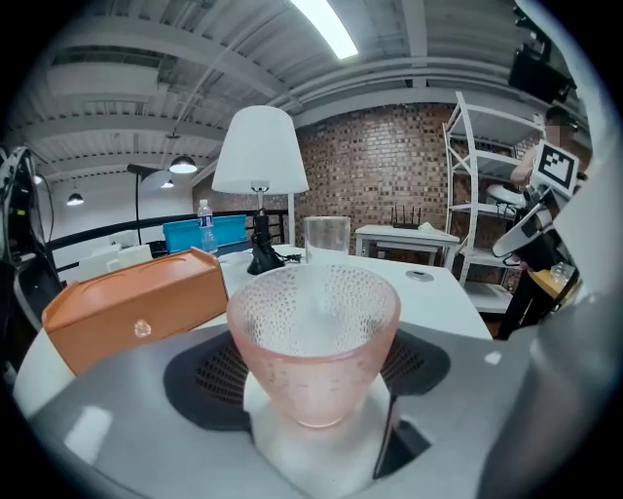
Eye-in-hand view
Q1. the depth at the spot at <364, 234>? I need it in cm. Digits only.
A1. 118.1

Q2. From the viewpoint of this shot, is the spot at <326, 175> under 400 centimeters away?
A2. Yes.

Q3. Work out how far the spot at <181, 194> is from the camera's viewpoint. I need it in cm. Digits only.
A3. 403.9

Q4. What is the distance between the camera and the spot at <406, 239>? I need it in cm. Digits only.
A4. 103.2

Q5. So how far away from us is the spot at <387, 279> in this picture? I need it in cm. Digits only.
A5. 29.3

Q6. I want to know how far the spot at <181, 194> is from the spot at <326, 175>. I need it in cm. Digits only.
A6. 532.3

